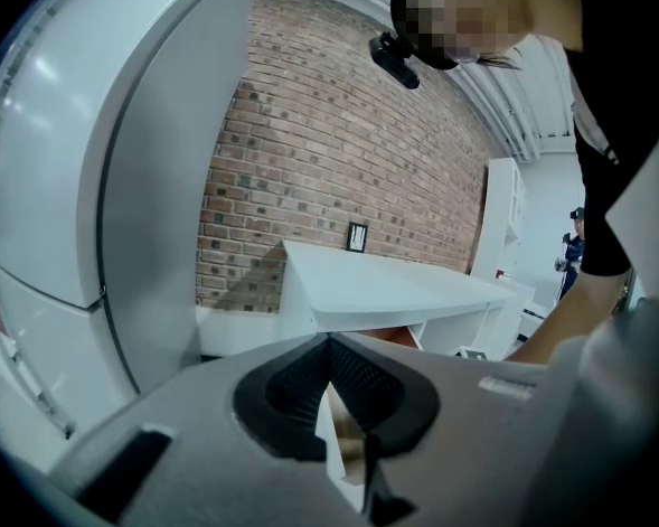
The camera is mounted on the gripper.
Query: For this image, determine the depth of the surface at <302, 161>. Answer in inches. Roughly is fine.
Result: I'd estimate 27 in.
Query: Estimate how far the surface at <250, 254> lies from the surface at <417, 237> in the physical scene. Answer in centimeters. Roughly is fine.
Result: Estimated: 104 cm.
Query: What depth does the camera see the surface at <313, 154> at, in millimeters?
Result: Roughly 700 mm.
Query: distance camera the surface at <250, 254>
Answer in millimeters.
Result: It's 729 mm away.
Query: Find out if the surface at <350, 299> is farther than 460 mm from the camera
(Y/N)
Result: N
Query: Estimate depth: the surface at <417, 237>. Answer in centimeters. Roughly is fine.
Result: Its depth is about 108 cm.
